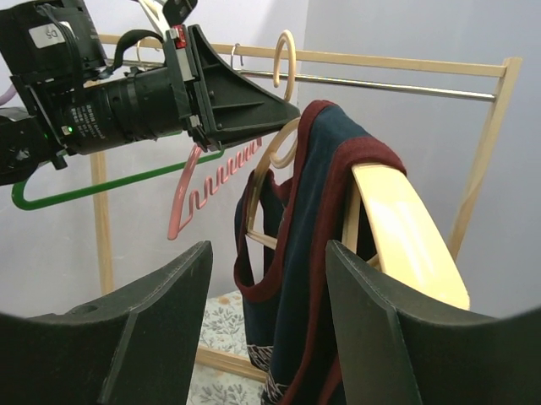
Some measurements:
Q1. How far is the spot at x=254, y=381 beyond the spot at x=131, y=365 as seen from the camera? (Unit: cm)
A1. 57.5 cm.

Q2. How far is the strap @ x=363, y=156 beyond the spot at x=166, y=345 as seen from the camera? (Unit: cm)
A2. 5.7 cm.

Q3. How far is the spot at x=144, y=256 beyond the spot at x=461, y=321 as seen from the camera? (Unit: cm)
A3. 73.2 cm.

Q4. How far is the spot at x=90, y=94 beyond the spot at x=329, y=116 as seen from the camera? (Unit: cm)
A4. 8.6 cm.

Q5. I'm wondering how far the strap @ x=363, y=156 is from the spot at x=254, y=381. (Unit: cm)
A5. 61.9 cm.

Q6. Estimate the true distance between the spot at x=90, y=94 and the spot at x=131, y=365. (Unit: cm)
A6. 27.0 cm.

